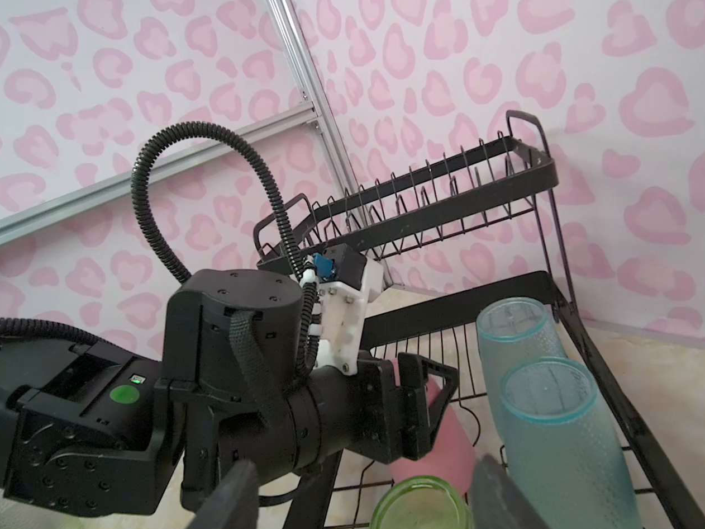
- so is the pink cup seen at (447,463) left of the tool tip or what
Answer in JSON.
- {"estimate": false}
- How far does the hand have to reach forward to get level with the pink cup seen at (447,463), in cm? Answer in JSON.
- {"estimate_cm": 14.7}
